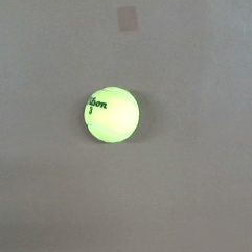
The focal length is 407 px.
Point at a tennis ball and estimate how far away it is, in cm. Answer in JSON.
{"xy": [111, 115], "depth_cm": 47.7}
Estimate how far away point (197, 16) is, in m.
0.513
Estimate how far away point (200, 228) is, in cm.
57.2
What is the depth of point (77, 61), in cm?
52.6
